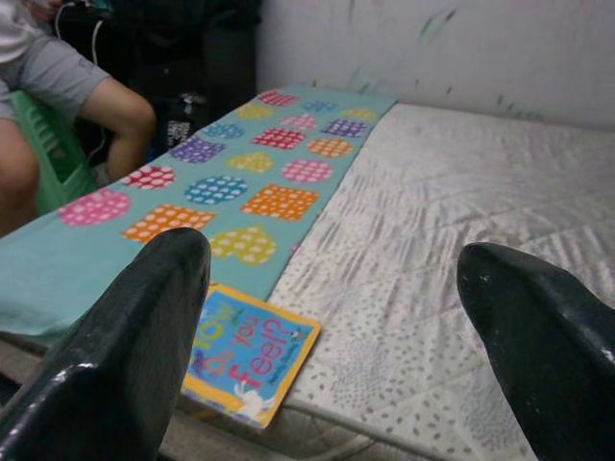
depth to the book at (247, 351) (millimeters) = 488
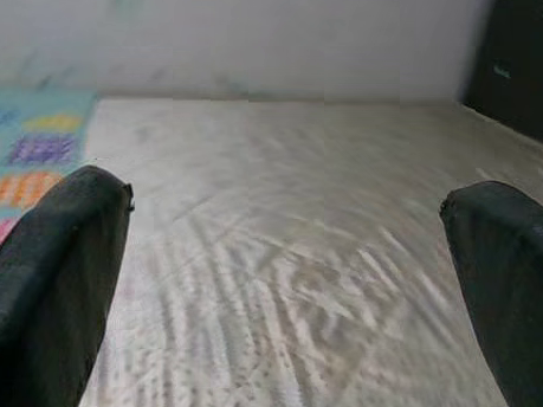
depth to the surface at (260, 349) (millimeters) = 576
